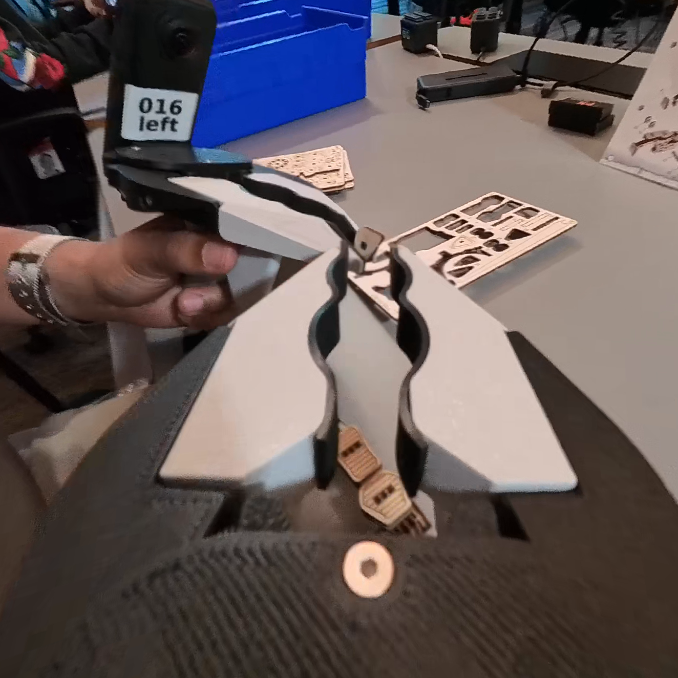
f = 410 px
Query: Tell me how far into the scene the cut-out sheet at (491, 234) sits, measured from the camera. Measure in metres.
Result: 0.31
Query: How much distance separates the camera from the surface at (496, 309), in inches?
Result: 10
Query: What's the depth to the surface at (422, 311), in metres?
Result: 0.10
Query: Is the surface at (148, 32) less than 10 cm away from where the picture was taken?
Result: No.
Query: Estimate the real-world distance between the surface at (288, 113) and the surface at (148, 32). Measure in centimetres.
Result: 39
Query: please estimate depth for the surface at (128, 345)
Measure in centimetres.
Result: 85
